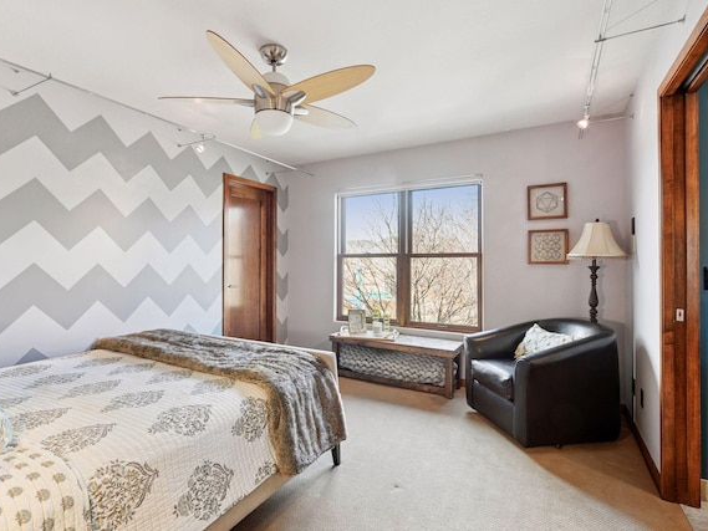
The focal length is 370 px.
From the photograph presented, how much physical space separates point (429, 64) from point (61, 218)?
2803 mm

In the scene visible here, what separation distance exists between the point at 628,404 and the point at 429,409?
1.60 meters

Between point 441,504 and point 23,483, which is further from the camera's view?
point 441,504

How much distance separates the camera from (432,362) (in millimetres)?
3699

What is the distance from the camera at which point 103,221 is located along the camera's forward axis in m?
2.91

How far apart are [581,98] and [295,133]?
2456 millimetres

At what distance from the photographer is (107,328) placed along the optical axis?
9.65 ft

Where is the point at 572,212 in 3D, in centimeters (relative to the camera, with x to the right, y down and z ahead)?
(196, -48, 343)

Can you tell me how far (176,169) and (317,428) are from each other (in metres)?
2.74

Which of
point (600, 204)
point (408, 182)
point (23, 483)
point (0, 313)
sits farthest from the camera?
point (408, 182)

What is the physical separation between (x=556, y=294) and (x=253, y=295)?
326cm

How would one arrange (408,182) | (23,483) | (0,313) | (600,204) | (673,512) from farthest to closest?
(408,182)
(600,204)
(0,313)
(673,512)
(23,483)

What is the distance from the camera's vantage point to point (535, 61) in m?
2.42

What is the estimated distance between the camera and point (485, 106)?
308 centimetres

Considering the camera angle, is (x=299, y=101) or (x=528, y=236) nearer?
(x=299, y=101)

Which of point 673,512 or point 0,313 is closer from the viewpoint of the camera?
point 673,512

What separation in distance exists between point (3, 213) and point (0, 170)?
0.27 metres

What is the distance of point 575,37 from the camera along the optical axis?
85.7 inches

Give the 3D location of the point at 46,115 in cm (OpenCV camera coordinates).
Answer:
(-217, -106, 255)

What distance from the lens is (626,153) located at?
3.15 meters

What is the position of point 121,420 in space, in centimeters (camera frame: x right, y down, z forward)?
(-91, 61, 142)

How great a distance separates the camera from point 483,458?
8.07 feet

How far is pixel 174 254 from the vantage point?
137 inches
